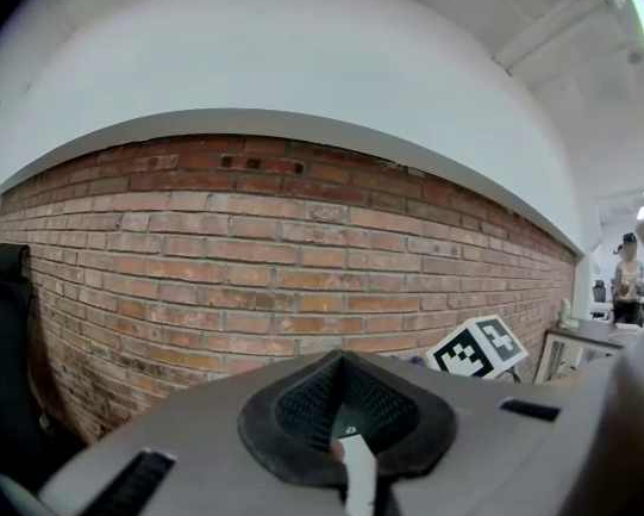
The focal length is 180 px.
What's nearer the camera in this picture, point (417, 222) or point (358, 120)?
1) point (358, 120)
2) point (417, 222)

1) point (358, 120)

If I'm looking through this camera, how far away is point (307, 107)?
1) 5.8 inches
2) 12.7 inches
3) 2.7 inches

2) 12.7 inches

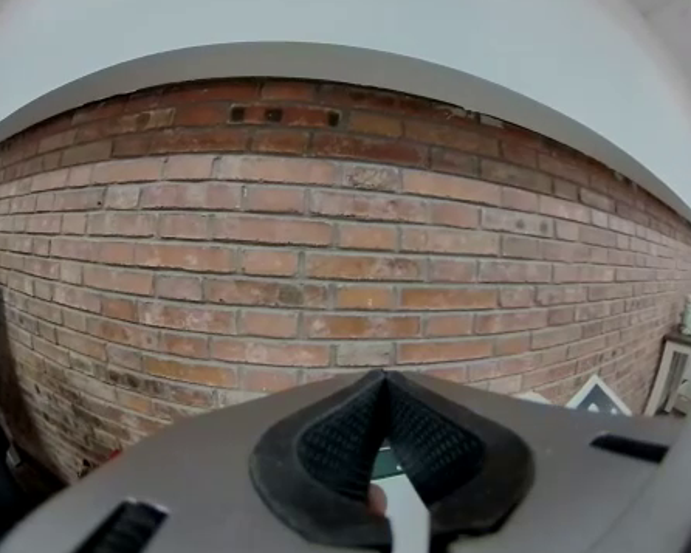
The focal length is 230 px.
What's nearer the camera in this picture, point (247, 120) or point (358, 53)?
1) point (358, 53)
2) point (247, 120)

1) point (358, 53)

If I'm looking through this camera, how far away is the brick wall at (355, 216)?
1) 17.1 inches
2) 8.2 inches

1) 17.1 inches

